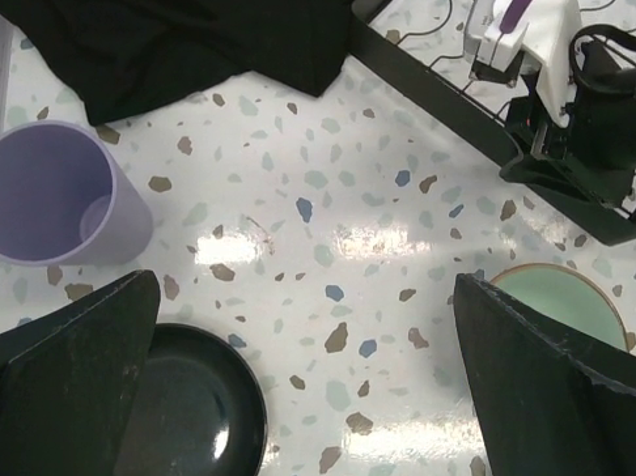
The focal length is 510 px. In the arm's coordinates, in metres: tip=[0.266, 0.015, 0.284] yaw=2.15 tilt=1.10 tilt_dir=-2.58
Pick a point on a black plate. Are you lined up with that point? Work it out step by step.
Black plate: at (195, 438)
Where the gripper would land if lowered vertically: (304, 310)
Gap right in the image ≈ -0.079 m
Gap up in the image ≈ -0.094 m
Image right, in the arm's axes = (cos(yaw), sin(yaw)) = (cos(2.15), sin(2.15)) = (-0.547, 0.837)
Image up, in the arm's axes = (-sin(yaw), cos(yaw)) = (-0.837, -0.547)
Move = gap right × image right + gap up × image up = -0.079 × (-0.547, 0.837) + (-0.094) × (-0.837, -0.547) = (0.122, -0.015) m
Target = tip + move = (0.266, 0.015) + (0.122, -0.015) = (0.388, 0.000) m
Length of the move = √(0.122² + (-0.015)²) = 0.123 m
Lined up (within 0.02 m)? 0.123 ≥ 0.02, so no
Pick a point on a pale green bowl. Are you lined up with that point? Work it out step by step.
Pale green bowl: at (562, 294)
Where the gripper would land if lowered vertically: (304, 310)
Gap right in the image ≈ 0.194 m
Gap up in the image ≈ 0.009 m
Image right, in the arm's axes = (cos(yaw), sin(yaw)) = (cos(2.15), sin(2.15)) = (-0.547, 0.837)
Image up, in the arm's axes = (-sin(yaw), cos(yaw)) = (-0.837, -0.547)
Move = gap right × image right + gap up × image up = 0.194 × (-0.547, 0.837) + 0.009 × (-0.837, -0.547) = (-0.114, 0.157) m
Target = tip + move = (0.266, 0.015) + (-0.114, 0.157) = (0.152, 0.172) m
Length of the move = √((-0.114)² + 0.157²) = 0.194 m
Lined up (within 0.02 m)? 0.194 ≥ 0.02, so no
